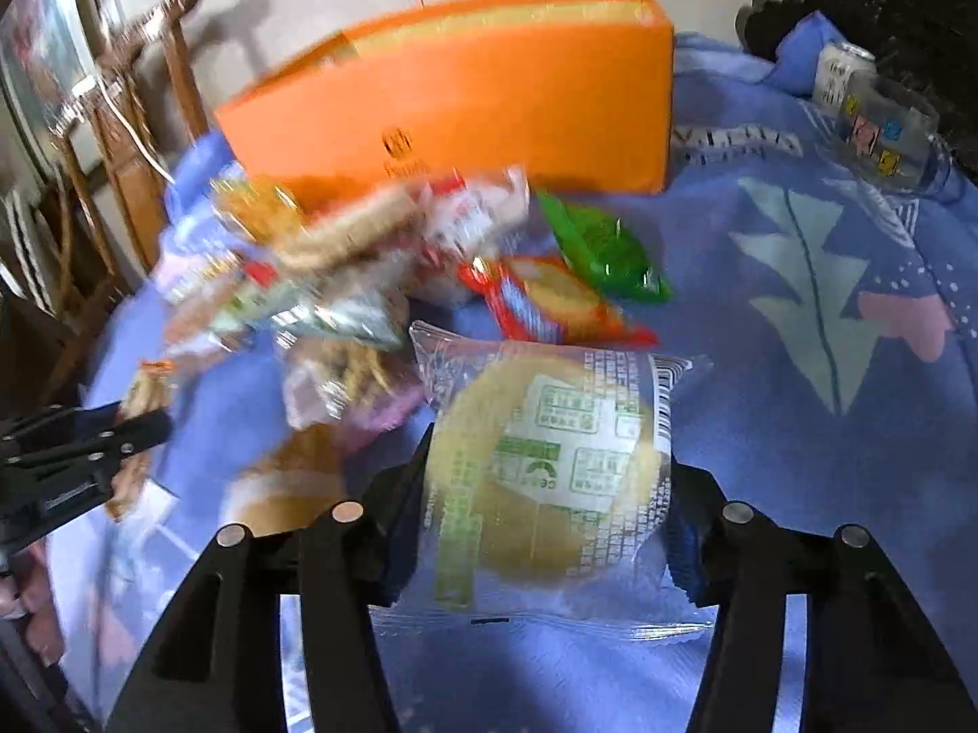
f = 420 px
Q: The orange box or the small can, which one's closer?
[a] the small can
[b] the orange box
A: [b] the orange box
